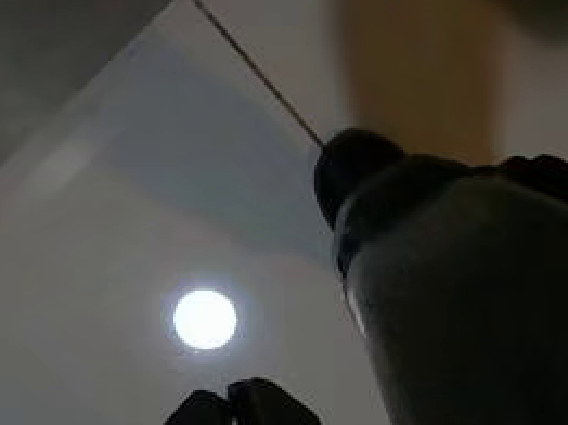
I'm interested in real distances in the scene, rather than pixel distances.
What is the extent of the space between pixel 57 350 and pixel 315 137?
0.246 metres

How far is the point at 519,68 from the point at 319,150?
14.2cm

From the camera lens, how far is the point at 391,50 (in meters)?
0.611

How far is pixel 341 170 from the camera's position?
0.593 m

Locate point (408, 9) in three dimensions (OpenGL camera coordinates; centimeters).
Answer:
(7.9, 13.1, -60.5)

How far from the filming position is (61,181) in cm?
61.0

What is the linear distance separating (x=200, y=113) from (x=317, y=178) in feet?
0.302

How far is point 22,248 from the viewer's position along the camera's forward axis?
2.032 feet

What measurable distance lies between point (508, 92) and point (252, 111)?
0.173 metres

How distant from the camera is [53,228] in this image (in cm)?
61.8

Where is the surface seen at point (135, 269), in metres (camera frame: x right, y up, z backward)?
(-0.109, -0.042, -0.631)

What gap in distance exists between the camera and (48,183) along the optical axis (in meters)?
0.610

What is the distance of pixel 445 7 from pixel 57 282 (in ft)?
1.072

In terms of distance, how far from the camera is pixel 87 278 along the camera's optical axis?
62.9 cm

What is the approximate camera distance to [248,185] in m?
0.623

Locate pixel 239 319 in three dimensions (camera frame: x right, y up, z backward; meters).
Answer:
(-0.034, -0.080, -0.647)

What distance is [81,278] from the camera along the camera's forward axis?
0.629 meters

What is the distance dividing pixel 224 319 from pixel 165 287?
0.050 meters
